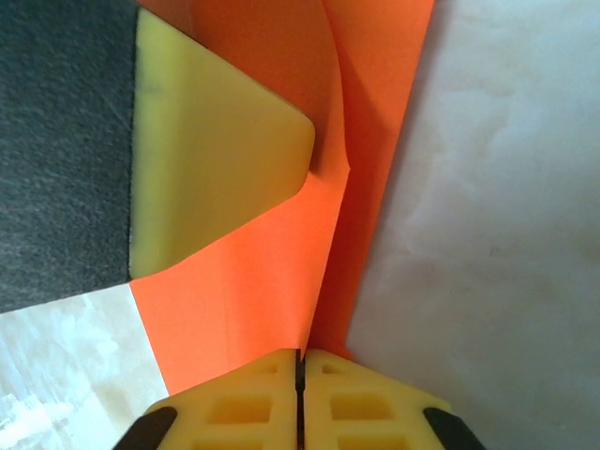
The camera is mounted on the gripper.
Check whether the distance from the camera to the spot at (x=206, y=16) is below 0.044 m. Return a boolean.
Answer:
false
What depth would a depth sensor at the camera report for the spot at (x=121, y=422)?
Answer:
0.150 m
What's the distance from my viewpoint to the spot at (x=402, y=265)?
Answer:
0.078 m
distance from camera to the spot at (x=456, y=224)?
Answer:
0.071 m
